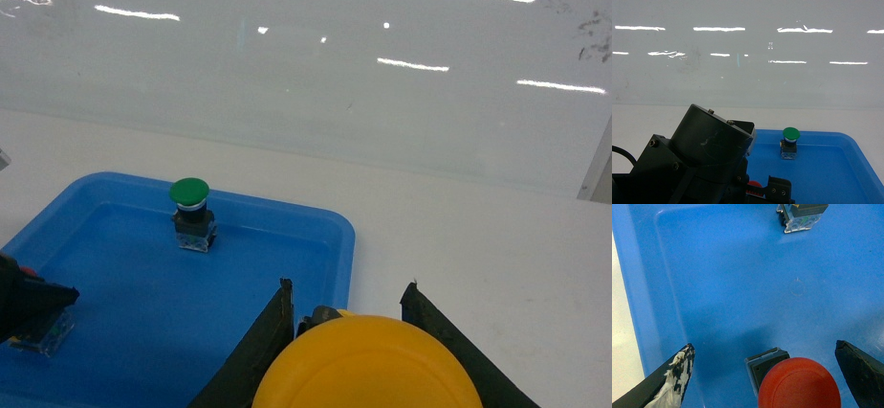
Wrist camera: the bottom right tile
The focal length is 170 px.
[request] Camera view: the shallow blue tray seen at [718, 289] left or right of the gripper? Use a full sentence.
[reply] From the hand's current position, the shallow blue tray seen at [718, 289] is to the left.
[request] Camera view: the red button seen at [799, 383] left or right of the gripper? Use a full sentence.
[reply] From the hand's current position, the red button seen at [799, 383] is to the right.
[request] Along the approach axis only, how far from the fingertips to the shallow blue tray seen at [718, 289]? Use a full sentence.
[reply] Ignoring sideways offset, the shallow blue tray seen at [718, 289] is ahead of the fingertips along the gripper's axis by 2.6 in.
